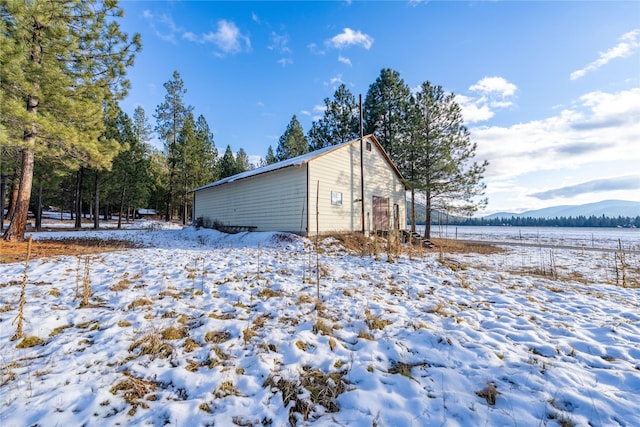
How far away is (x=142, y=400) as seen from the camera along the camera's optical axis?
2.13m

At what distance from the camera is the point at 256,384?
93.1 inches

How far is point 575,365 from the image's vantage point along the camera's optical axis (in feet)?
8.74

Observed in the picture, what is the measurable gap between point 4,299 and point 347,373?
524 centimetres

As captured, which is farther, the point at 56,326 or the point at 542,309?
the point at 542,309

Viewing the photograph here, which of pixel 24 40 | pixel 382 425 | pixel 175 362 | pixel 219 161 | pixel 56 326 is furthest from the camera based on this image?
pixel 219 161

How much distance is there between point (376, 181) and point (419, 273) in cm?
1032

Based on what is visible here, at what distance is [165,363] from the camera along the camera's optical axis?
263cm

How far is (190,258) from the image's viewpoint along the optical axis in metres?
7.59

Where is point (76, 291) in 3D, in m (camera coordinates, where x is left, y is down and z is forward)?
(3.98, 1.28, 4.33)

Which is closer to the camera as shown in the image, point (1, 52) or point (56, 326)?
point (56, 326)

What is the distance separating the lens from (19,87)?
26.1 feet

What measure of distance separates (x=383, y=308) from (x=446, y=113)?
1776cm

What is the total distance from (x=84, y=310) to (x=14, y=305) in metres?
1.04

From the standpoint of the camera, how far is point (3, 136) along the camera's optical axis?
607 centimetres

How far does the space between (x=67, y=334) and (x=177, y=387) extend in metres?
1.90

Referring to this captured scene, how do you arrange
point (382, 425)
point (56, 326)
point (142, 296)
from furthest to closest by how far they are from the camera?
1. point (142, 296)
2. point (56, 326)
3. point (382, 425)

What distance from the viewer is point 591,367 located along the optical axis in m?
2.67

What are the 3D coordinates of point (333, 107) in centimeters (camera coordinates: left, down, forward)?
(-131, -1025, 2561)

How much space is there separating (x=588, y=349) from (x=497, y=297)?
2010 millimetres

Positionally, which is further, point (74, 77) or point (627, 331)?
point (74, 77)

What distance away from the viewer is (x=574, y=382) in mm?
2373

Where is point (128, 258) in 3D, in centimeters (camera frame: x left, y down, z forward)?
(530, 124, 732)
